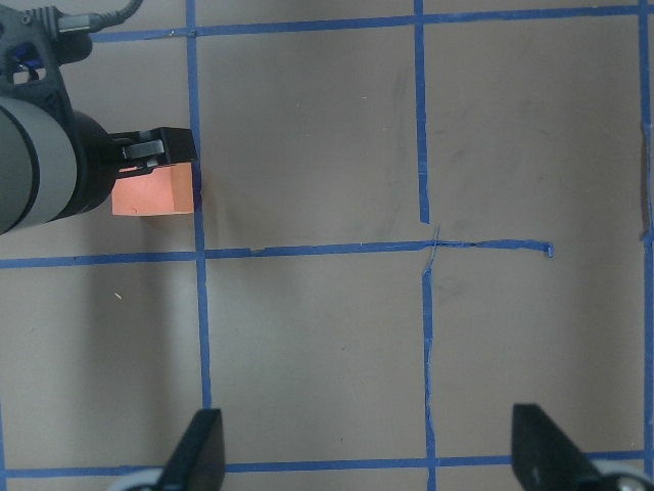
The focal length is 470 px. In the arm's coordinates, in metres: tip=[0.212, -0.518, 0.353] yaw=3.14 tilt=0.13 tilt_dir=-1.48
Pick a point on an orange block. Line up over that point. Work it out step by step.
Orange block: at (161, 191)
Spot straight below the gripper: (348, 308)
Gap right in the picture: about -0.174 m
Gap up in the picture: about 0.122 m
Picture right, in the arm's axes = (cos(yaw), sin(yaw)) = (cos(3.14), sin(3.14)) = (-1.000, 0.002)
Picture up, in the arm's axes = (-sin(yaw), cos(yaw)) = (-0.002, -1.000)
Move = gap right * picture right + gap up * picture up = -0.174 * (-1.000, 0.002) + 0.122 * (-0.002, -1.000) = (0.174, -0.122) m
Goal = tip + move = (0.212, -0.518) + (0.174, -0.122) = (0.386, -0.640) m
Length of the move = sqrt(0.174^2 + (-0.122)^2) = 0.213 m
Lined up to begin with (within 0.02 m)? 0.213 >= 0.02, so no
